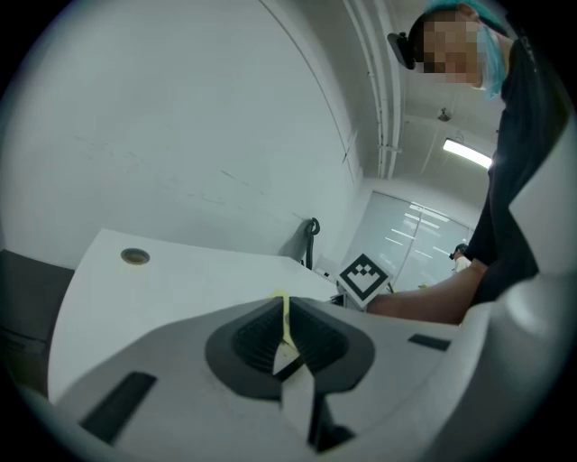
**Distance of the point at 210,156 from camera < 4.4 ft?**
yes

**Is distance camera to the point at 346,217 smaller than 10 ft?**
yes

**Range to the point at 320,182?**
Its depth is about 4.5 ft.

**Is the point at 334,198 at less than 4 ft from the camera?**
no

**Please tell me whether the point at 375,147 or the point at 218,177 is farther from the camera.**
Looks like the point at 375,147.

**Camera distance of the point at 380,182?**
It's 8.1 ft away.

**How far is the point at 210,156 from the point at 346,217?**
That's roughly 8.5 ft.

